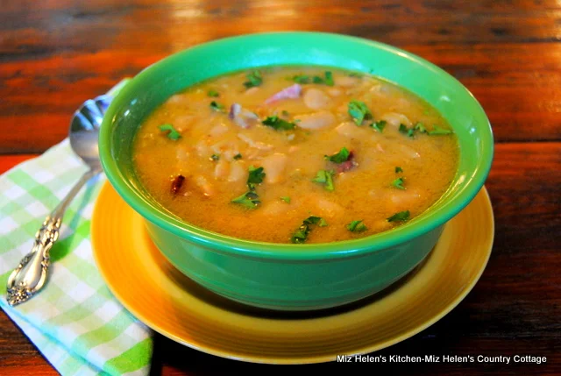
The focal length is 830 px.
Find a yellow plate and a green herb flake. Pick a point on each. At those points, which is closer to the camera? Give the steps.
Yellow plate: pixel (270, 327), depth: about 34.4 cm
Green herb flake: pixel (278, 123), depth: about 41.3 cm
Depths: 34.4 < 41.3
Closer to the camera: yellow plate
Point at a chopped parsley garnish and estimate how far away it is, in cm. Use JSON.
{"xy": [252, 184], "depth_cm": 37.5}
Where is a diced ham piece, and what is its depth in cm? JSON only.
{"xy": [286, 94], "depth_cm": 43.9}
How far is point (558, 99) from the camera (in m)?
0.517
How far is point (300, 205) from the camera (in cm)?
36.5
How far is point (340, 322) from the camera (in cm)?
34.4
